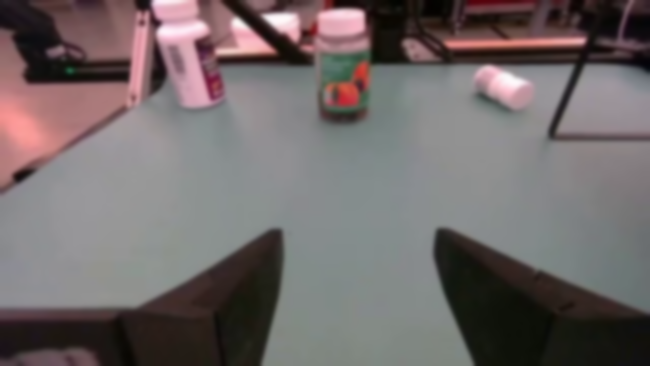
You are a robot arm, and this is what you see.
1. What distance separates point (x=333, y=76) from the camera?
0.347 m
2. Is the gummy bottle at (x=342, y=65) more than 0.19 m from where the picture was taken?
yes
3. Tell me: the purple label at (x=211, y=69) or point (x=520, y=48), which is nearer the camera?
the purple label at (x=211, y=69)
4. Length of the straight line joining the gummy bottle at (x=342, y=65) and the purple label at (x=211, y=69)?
0.190 m
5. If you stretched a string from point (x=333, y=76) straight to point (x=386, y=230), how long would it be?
0.181 m
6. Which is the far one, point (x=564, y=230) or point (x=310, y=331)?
point (x=564, y=230)
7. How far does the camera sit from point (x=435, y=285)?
0.209 m
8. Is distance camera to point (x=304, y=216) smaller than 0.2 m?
no
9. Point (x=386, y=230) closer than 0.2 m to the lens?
no
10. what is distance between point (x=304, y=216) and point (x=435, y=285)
0.111 m
